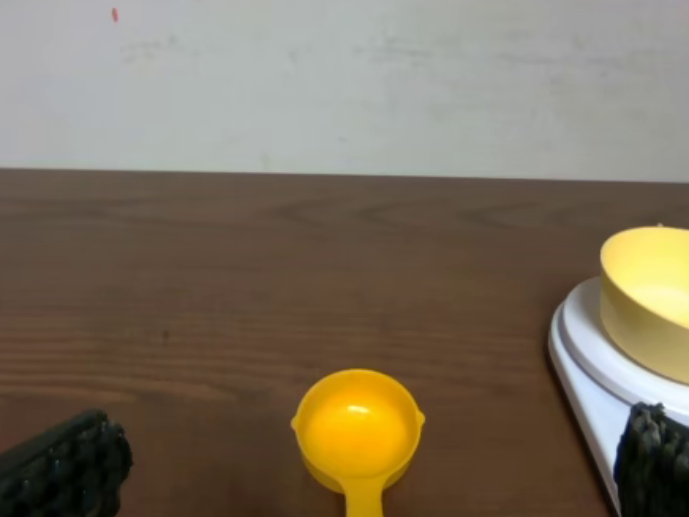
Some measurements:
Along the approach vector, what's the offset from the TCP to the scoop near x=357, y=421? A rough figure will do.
About 15 centimeters.

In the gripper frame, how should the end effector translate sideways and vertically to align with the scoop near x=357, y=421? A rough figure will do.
It's 1 centimeter left and 14 centimeters down in the gripper's frame.

